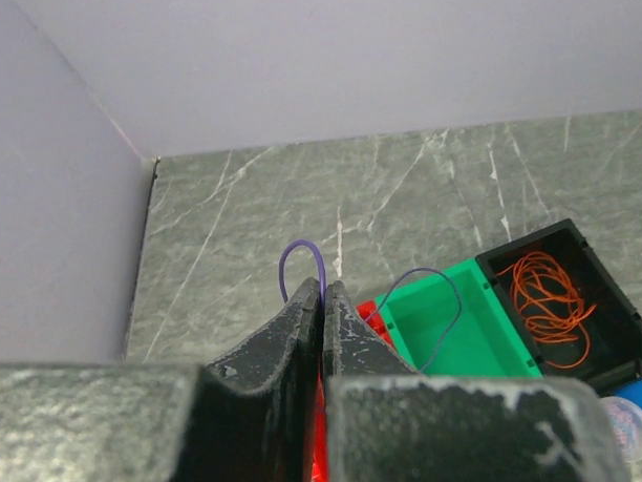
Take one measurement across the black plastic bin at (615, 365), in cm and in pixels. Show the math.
Actual size ~ 18.4 cm
Edge pixels: (526, 236), (618, 388)
Apparent size = sqrt((618 - 526)**2 + (388 - 236)**2) = 178 px
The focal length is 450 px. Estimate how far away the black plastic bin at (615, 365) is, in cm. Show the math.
Depth = focal length * actual size / apparent size = 450 * 18.4 / 178 = 46.5 cm
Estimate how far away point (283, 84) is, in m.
0.601
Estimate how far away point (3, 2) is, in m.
0.472
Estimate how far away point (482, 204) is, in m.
0.617
